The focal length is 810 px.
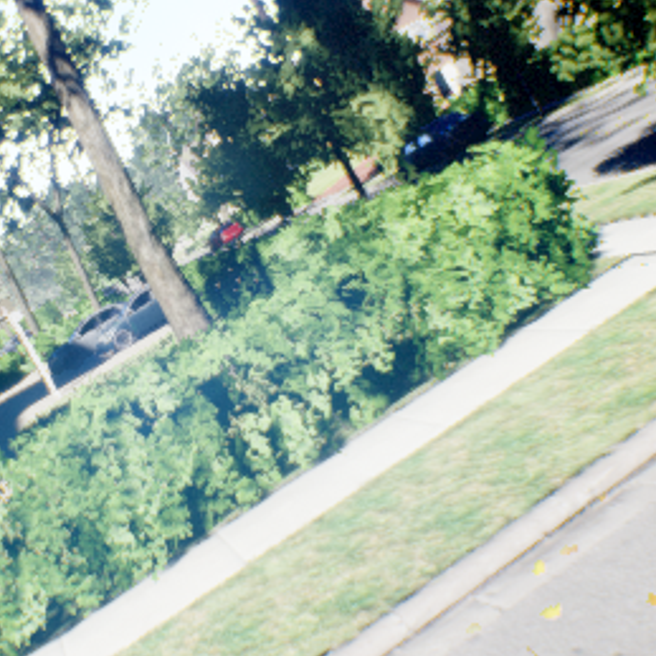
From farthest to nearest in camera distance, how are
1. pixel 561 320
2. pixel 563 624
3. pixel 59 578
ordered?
pixel 561 320, pixel 59 578, pixel 563 624

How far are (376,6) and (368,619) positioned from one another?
1419 cm

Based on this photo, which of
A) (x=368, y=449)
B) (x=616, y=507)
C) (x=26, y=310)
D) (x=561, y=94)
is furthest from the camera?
(x=26, y=310)

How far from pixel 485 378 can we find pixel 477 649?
12.9 feet

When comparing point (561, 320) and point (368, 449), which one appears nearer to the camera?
point (368, 449)

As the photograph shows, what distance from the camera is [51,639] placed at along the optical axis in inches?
300

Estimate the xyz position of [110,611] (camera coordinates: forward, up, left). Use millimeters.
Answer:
(7590, -2675, 2100)

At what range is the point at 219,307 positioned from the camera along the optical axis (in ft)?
76.6

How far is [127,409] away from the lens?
309 inches

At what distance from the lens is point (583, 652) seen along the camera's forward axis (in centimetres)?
464

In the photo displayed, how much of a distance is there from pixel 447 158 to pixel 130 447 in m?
25.8

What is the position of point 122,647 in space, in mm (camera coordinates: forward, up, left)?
(6789, -2676, 1764)

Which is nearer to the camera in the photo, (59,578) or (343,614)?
(343,614)

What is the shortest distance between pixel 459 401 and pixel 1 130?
34.8 meters

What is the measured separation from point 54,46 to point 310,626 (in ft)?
38.4

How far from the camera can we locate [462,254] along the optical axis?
9322 millimetres

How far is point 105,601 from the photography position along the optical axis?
787cm

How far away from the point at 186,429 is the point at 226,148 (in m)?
17.2

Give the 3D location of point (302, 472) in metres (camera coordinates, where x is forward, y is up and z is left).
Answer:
(8.62, -1.47, 0.34)

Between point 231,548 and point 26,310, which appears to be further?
point 26,310

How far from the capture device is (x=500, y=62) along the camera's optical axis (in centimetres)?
2828

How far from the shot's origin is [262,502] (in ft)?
27.4

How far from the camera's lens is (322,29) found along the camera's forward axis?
17548mm
